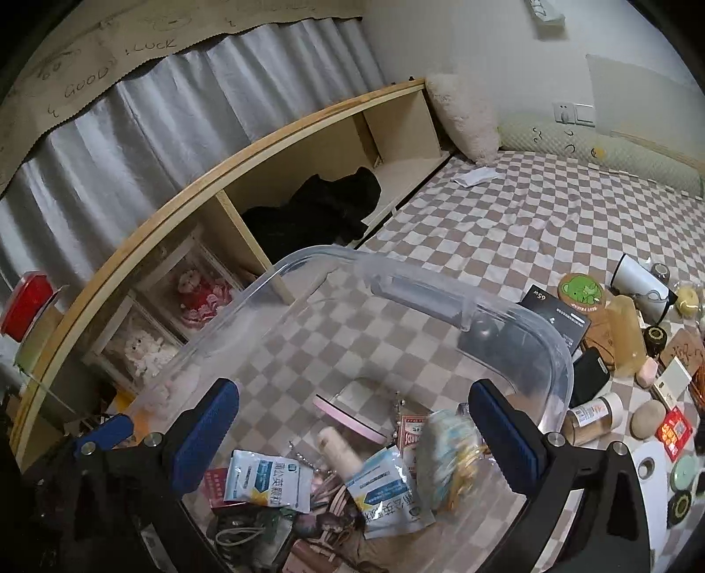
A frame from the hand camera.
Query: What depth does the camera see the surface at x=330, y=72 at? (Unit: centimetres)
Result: 71.6 centimetres
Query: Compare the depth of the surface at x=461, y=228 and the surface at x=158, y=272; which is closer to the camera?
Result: the surface at x=158, y=272
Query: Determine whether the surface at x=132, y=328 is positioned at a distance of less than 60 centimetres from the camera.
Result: yes
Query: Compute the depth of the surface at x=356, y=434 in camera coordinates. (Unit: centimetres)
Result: 29.9 centimetres
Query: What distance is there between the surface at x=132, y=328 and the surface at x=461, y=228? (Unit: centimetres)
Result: 69.7 centimetres
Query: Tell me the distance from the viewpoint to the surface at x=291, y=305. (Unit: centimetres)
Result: 28.5 centimetres
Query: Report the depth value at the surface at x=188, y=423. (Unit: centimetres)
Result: 7.3 centimetres
